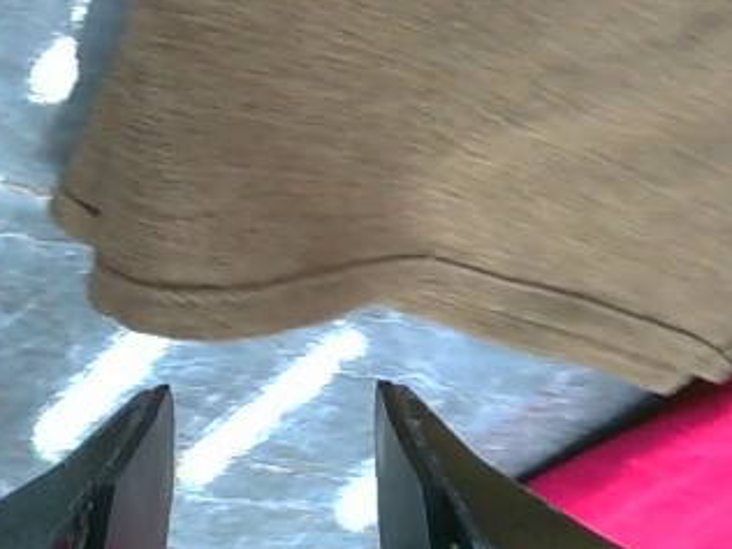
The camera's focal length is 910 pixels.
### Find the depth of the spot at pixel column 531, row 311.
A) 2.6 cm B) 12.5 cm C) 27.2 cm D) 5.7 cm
C

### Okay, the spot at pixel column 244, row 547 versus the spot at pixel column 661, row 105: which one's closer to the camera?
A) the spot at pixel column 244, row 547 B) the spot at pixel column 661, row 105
B

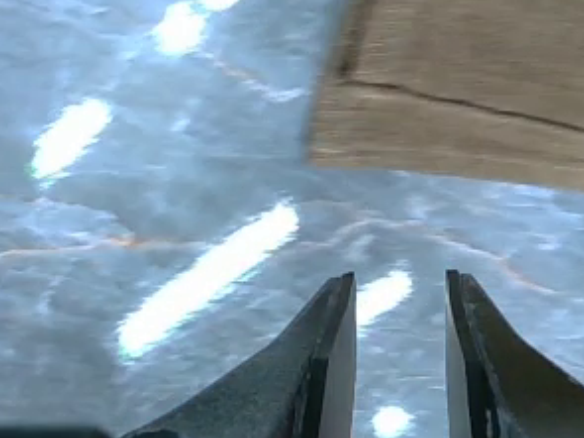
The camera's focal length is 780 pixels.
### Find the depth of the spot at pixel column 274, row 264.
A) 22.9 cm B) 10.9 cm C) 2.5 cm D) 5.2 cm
A

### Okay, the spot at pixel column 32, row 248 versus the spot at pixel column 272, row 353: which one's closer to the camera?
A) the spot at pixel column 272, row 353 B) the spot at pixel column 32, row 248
A

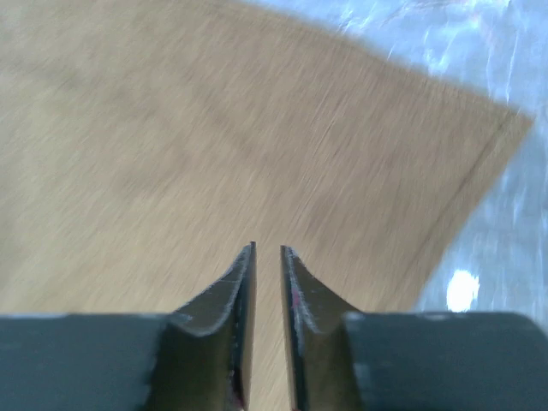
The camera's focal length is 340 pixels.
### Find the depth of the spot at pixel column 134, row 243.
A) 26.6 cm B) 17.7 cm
A

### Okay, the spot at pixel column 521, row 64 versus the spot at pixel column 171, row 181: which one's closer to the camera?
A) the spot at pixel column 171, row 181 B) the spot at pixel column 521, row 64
B

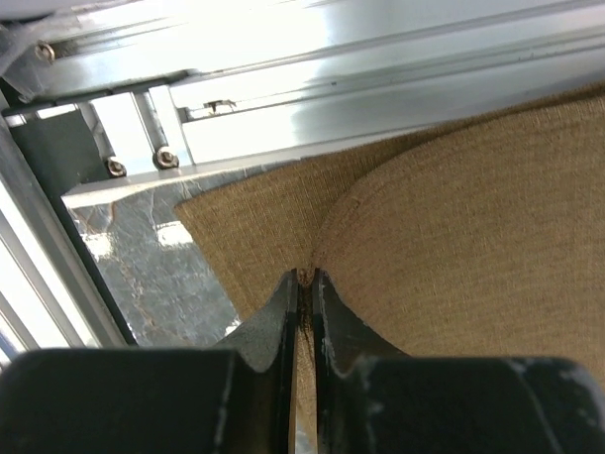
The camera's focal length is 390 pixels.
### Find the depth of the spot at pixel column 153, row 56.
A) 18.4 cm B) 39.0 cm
A

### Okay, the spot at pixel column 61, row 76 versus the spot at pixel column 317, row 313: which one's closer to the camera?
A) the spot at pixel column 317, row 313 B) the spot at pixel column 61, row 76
A

